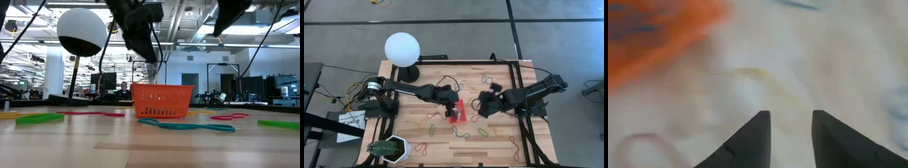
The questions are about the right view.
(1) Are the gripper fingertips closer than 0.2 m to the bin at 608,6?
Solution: no
